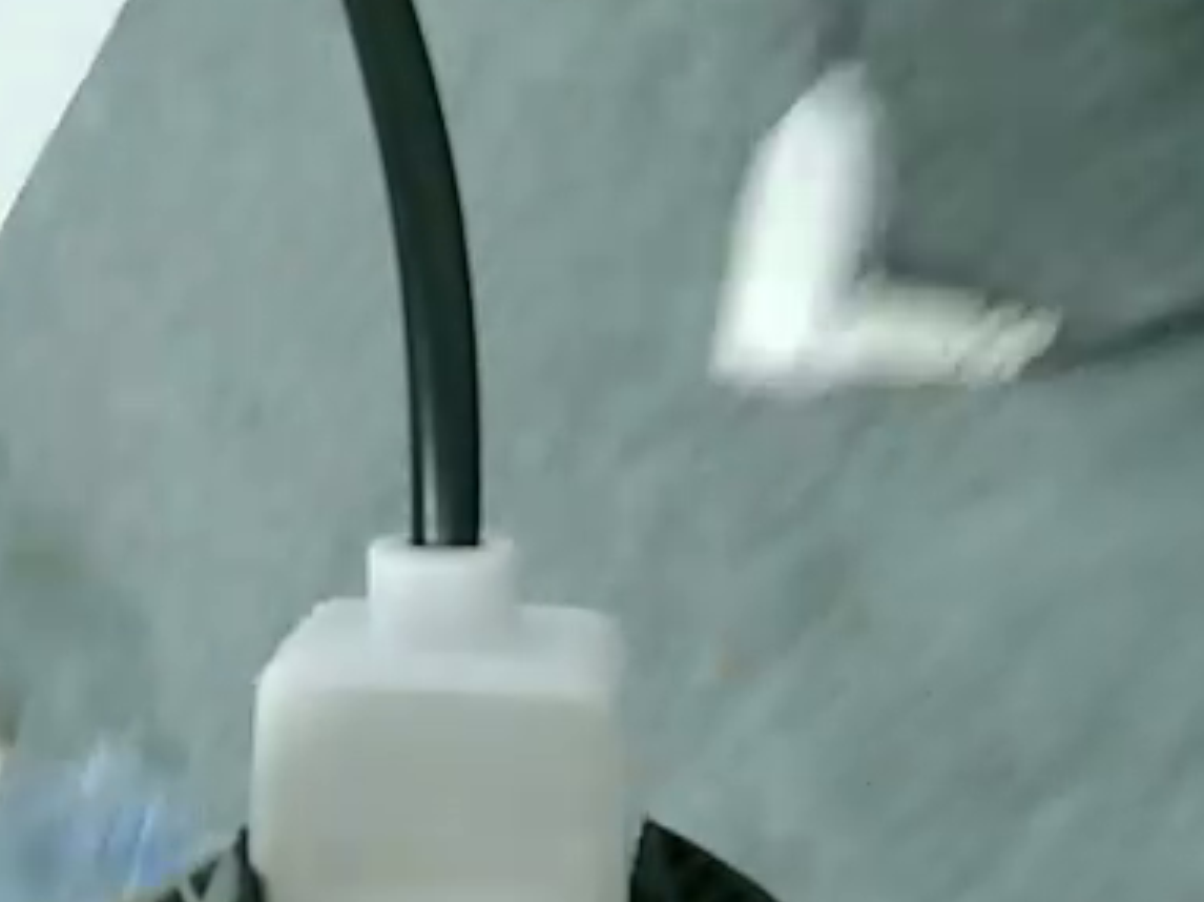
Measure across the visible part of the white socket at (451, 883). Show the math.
Physical size ≈ 3.0 cm
Endpoints: (266, 883), (625, 883)
Size in the image = 625 - 266 = 359 px
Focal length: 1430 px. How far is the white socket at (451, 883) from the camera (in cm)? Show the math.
Depth = focal length * physical size / size in the image = 1430 * 3.0 / 359 = 11.9 cm
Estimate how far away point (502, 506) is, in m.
0.38
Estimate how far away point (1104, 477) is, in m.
0.29
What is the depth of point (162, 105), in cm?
51.7
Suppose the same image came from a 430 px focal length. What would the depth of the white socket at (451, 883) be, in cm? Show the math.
Depth = focal length * physical size / size in the image = 430 * 3.0 / 359 = 3.6 cm
